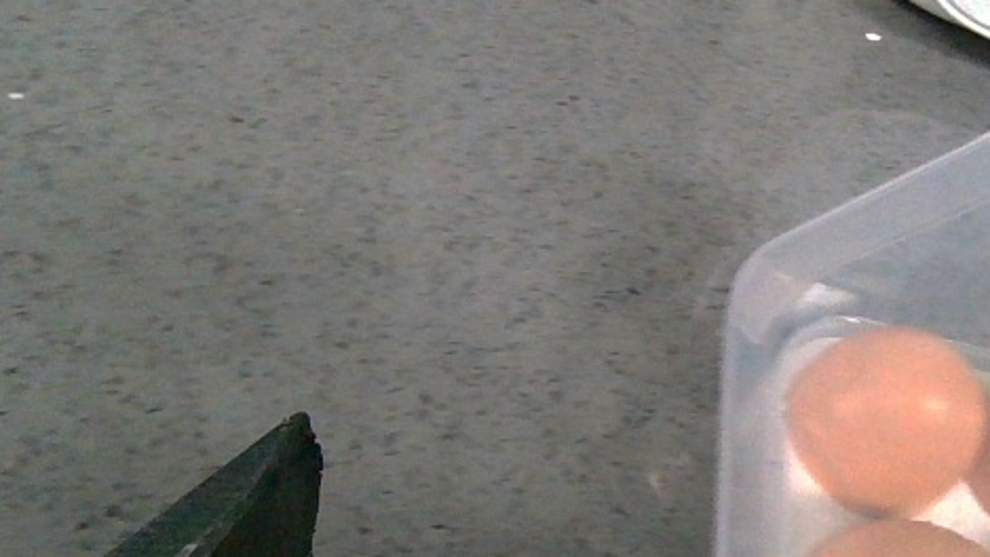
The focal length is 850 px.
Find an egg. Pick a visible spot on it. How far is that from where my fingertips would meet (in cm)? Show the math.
Where the fingertips would meet: pixel (659, 450), depth: about 10.2 cm
Egg: pixel (885, 412), depth: about 17.8 cm
Forward = object depth - fingertip depth = 17.8 - 10.2 = 7.6 cm
Right of the fingertips: about 5.4 cm
Down from the fingertips: about 0.8 cm
Total distance = sqrt(forward^2 + right^2 + down^2) = sqrt(7.6^2 + 5.4^2 + 0.8^2) = 9.4 cm
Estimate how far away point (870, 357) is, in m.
0.18
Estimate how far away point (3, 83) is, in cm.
25.0
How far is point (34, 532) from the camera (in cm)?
18.2
